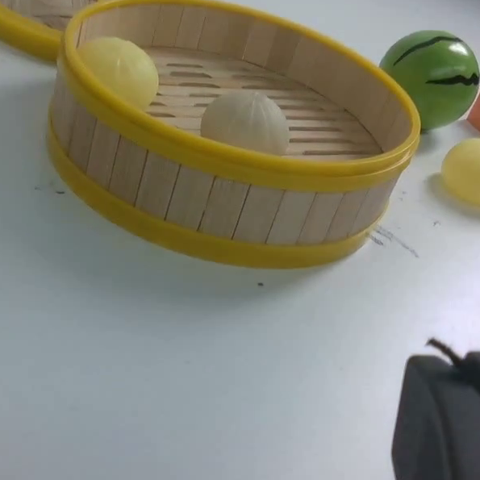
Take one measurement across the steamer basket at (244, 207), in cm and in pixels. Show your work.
Physical span ≈ 19.6 cm
Edge pixels: (55, 87), (396, 180)
Span in the image = √((396 - 55)² + (180 - 87)²) = 353 px
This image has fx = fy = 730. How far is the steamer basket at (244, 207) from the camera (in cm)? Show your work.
Distance from the camera = focal length × physical span / span in the image = 730 × 19.6 / 353 = 40.5 cm
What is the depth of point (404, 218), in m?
0.47
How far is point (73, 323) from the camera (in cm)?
33.1
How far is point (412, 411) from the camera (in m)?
0.11
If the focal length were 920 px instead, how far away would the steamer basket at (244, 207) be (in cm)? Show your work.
Distance from the camera = focal length × physical span / span in the image = 920 × 19.6 / 353 = 51.1 cm
